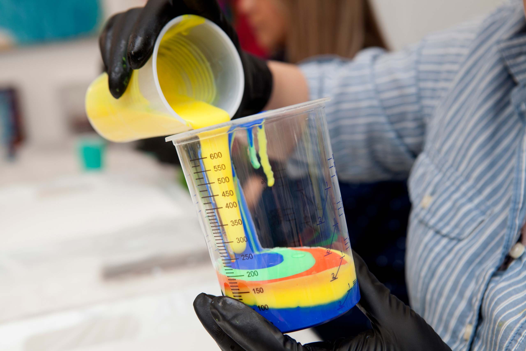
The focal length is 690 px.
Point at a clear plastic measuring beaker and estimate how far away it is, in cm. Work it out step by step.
Position in the image: (273, 214)
Opposite edges: (239, 119), (314, 324)
Size in pixels = sqrt((314 - 239)^2 + (324 - 119)^2) = 218 px
Actual size ≈ 11.6 cm
Depth = focal length * actual size / size in pixels = 690 * 11.6 / 218 = 36.7 cm
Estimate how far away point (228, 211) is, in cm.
36.9
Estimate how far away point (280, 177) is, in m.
0.365
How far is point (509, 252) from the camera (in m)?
0.440
